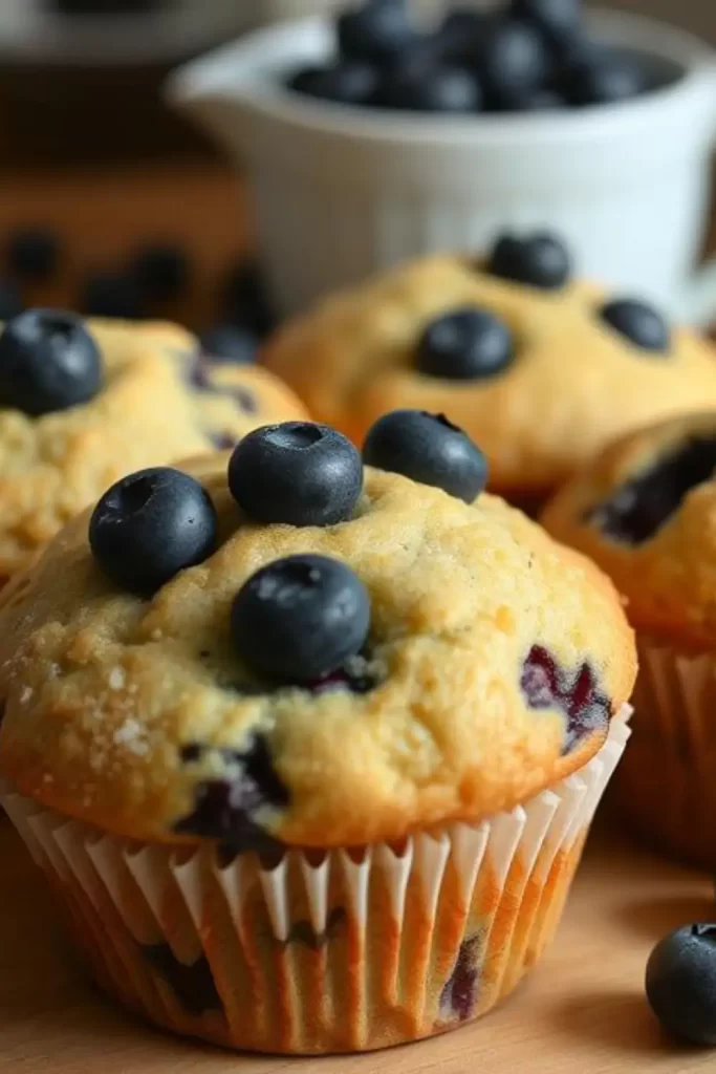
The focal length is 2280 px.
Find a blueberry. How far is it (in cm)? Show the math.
Position in the image: (300, 619)
Endpoints: (236, 649), (365, 588)
Apparent size = sqrt((365 - 236)^2 + (649 - 588)^2) = 143 px
Real size: about 1.6 cm
Depth = focal length * real size / apparent size = 2280 * 1.6 / 143 = 25.5 cm
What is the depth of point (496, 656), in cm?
26.6
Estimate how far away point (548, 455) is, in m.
0.355
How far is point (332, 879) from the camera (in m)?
0.263
